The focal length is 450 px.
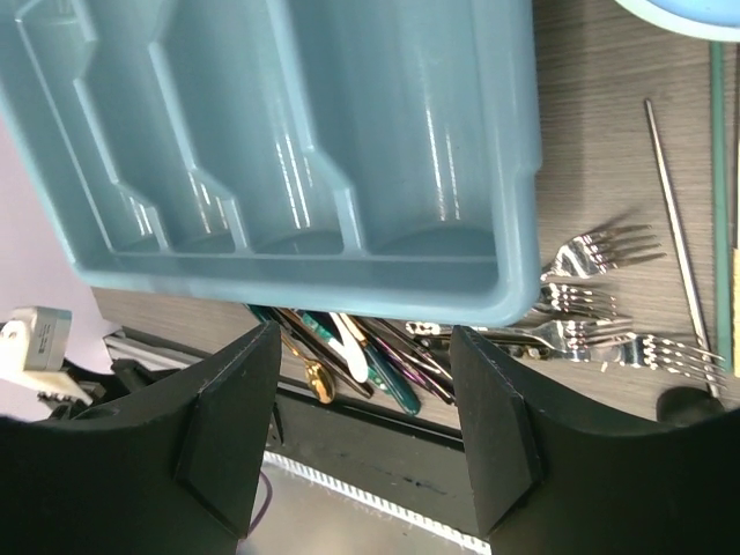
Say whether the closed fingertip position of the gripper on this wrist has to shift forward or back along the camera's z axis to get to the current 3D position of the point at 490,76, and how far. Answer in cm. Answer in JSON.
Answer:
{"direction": "forward", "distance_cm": 4.1}

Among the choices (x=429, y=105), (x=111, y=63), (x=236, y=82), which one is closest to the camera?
(x=429, y=105)

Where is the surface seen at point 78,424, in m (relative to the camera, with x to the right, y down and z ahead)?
(-0.042, 0.021, 0.063)

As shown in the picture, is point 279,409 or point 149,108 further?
point 279,409

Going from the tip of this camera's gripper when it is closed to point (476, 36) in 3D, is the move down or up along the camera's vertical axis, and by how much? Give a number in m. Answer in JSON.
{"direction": "up", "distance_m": 0.118}

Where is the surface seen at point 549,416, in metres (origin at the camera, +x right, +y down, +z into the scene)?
(0.029, 0.023, 0.073)

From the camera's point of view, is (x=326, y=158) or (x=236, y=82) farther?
(x=236, y=82)

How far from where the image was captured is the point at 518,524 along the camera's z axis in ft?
0.27

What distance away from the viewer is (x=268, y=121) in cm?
37.0

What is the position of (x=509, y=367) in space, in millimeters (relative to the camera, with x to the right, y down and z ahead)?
(31, 20, 102)

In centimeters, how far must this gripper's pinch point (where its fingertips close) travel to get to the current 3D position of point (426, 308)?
11.2

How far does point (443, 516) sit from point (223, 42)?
0.48 meters

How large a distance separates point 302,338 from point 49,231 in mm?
481

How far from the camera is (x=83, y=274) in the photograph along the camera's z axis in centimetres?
49.0

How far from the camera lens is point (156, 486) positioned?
6.4 centimetres

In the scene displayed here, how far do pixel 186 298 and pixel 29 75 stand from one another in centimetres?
28.3

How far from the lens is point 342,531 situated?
0.58m

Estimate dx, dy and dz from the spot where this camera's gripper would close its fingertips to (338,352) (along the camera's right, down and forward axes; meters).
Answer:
(-0.030, 0.056, 0.299)

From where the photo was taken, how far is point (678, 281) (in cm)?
26.7

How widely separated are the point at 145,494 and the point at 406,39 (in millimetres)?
305

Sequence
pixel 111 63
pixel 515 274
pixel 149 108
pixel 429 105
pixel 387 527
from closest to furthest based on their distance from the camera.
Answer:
1. pixel 515 274
2. pixel 429 105
3. pixel 111 63
4. pixel 149 108
5. pixel 387 527

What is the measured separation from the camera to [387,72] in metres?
0.30

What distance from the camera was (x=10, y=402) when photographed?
66.7 centimetres

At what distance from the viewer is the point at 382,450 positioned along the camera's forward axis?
18.81 inches

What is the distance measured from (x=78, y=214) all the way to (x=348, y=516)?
47.5cm

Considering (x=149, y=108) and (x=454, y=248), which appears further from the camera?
(x=149, y=108)

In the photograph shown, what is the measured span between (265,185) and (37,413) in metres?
0.61
